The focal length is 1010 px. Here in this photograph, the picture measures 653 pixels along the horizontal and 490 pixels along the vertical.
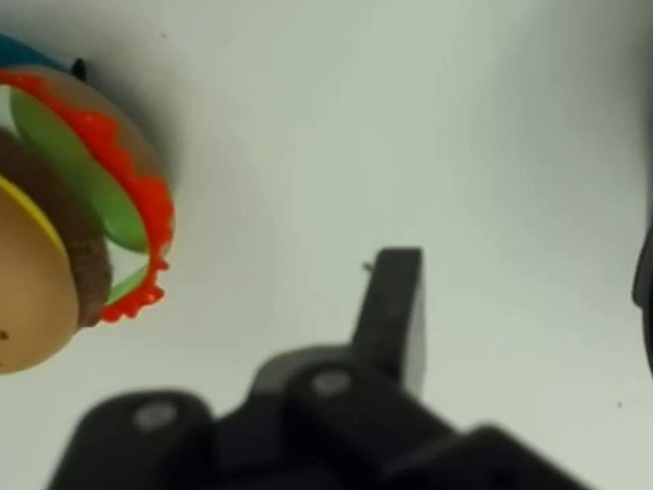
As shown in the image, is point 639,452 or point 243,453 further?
point 639,452

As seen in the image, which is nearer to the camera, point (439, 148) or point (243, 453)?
point (243, 453)

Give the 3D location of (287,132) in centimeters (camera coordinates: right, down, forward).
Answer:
(-1.1, -3.2, 29.1)

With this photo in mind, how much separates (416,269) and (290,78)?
145mm

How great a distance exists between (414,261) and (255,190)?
0.159 metres

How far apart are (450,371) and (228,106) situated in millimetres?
109

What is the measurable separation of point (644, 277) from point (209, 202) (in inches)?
6.08

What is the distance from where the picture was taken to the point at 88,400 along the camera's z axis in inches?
14.47

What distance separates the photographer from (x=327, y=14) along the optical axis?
26.8 centimetres

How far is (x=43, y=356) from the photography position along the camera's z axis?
26.7 centimetres

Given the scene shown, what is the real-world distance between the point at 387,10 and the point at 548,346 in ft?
0.381

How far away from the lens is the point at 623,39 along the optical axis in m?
0.250

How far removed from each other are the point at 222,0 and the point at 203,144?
0.045m

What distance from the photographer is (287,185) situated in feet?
0.985

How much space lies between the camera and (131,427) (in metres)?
0.112

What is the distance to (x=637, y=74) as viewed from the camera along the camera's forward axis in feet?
0.833

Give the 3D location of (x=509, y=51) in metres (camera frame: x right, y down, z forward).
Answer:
(0.048, -0.051, 0.260)

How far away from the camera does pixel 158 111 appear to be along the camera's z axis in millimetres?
298

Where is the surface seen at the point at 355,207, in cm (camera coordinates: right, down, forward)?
(0.9, -1.1, 29.9)

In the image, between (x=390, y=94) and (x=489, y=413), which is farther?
(x=489, y=413)

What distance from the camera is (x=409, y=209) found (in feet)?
0.966

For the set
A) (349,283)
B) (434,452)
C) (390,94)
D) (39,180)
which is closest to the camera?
(434,452)

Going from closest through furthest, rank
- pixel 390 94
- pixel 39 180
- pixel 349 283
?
pixel 39 180 → pixel 390 94 → pixel 349 283
